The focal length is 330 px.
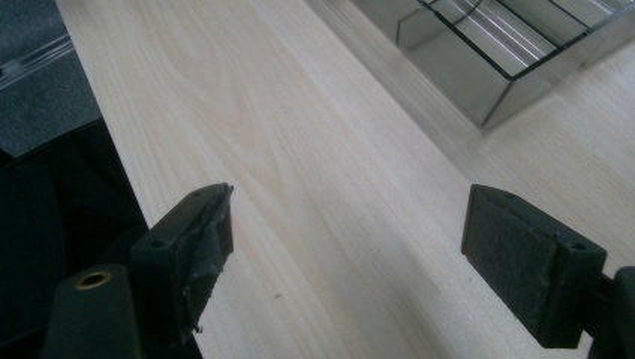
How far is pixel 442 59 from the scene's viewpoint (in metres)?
0.146

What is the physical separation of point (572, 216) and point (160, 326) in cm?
15.8

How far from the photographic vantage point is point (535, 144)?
0.491ft

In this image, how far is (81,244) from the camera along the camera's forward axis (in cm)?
24.5

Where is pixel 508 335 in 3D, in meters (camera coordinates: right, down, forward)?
(0.073, 0.060, 0.124)

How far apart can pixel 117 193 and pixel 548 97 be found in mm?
300

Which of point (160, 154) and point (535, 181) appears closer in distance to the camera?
point (535, 181)

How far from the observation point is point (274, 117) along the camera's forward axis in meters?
0.171

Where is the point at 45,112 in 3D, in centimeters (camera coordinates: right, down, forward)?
(-78.9, -19.3, 94.0)

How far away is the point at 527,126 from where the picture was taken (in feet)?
0.503

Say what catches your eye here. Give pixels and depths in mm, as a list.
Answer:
- box wall (524,83): 121 mm

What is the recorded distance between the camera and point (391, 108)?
0.165 m

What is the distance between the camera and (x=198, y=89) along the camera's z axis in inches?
7.22

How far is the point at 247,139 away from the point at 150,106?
6.3 cm

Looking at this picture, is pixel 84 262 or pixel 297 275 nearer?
pixel 297 275

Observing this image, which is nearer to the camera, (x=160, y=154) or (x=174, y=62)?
(x=160, y=154)

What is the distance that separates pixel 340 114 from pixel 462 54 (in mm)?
62

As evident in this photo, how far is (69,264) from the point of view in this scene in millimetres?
238
